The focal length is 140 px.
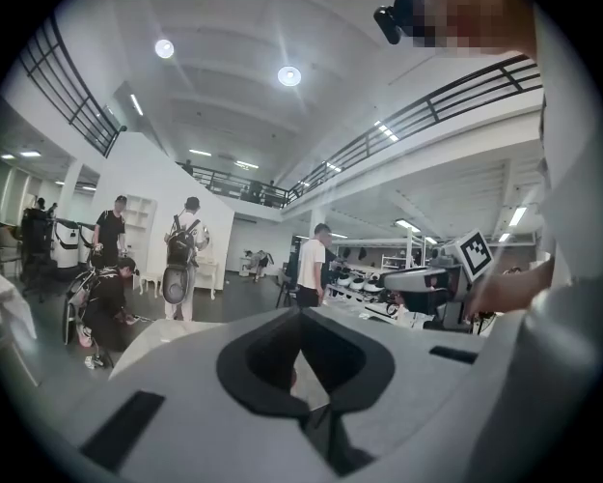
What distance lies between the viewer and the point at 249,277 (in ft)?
17.425

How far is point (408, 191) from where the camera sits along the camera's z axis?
7.704ft

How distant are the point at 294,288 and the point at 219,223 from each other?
231.8 cm

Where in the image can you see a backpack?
[179,265]

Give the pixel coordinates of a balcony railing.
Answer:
(425, 110)

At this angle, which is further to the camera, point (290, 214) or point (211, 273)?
point (290, 214)

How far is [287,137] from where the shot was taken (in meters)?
5.057

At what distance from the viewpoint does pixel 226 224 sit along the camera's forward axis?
3.278 m

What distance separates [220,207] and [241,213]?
1593 millimetres

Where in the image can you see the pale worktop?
[161, 334]

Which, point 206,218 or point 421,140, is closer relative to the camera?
point 421,140

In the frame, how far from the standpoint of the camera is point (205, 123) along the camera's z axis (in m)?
4.202

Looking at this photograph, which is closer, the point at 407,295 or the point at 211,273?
the point at 407,295

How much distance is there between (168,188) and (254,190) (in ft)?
9.853

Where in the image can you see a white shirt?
(312,269)

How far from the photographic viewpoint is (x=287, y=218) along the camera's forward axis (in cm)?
487.4

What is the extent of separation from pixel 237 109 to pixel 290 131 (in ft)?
7.038

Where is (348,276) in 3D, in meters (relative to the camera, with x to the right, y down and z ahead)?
(0.817, 0.613, 2.430)

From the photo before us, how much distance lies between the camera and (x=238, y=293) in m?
3.471

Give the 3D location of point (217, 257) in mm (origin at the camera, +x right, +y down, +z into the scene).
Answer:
(-1990, 387, 3172)

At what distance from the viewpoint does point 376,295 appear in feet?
5.949
